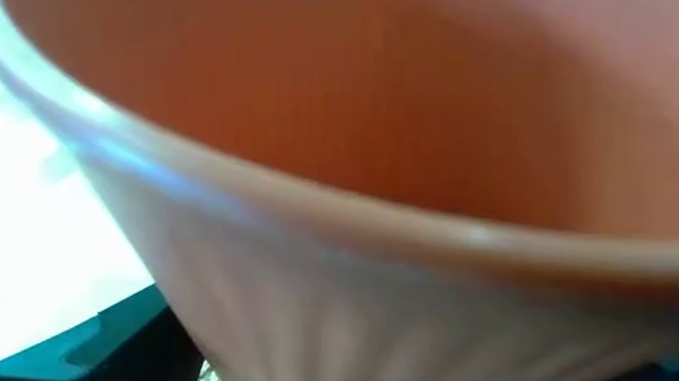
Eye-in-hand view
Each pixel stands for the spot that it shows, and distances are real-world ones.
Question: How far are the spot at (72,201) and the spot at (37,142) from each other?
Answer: distance from the spot at (72,201) to the spot at (37,142) is roughly 4.4 cm

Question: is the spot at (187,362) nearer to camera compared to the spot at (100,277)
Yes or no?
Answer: Yes

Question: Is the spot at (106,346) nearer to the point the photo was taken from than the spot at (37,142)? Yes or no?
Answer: Yes

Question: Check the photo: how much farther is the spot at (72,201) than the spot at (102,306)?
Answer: The depth of the spot at (72,201) exceeds that of the spot at (102,306) by 2.9 cm.

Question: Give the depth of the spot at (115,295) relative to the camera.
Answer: The camera is separated from the spot at (115,295) by 13.4 cm.

